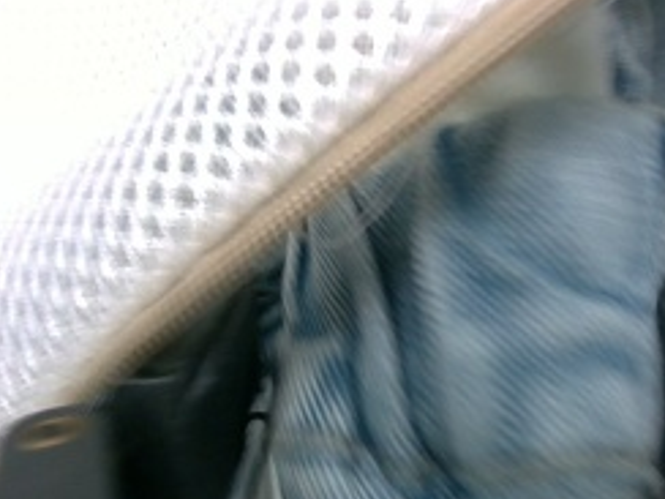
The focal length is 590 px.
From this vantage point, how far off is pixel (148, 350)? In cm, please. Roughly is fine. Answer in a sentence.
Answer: Relative to the camera, pixel (148, 350) sits at a depth of 8 centimeters.
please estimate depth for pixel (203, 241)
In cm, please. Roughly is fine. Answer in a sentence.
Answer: The z-distance from the camera to pixel (203, 241) is 8 centimeters.
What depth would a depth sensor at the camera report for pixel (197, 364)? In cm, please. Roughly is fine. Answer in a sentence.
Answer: In this image, the depth of pixel (197, 364) is roughly 8 centimeters.
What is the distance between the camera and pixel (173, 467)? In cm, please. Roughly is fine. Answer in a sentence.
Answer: The camera sees pixel (173, 467) at a depth of 7 centimeters.
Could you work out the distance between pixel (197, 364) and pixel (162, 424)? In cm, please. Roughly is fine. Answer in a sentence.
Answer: As the crow flies, pixel (197, 364) to pixel (162, 424) is 1 centimeter.
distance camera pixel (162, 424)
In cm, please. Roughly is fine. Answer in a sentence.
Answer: From the lens, pixel (162, 424) is about 7 centimeters away.
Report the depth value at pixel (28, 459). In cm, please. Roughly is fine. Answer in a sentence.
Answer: The z-distance from the camera to pixel (28, 459) is 7 centimeters.
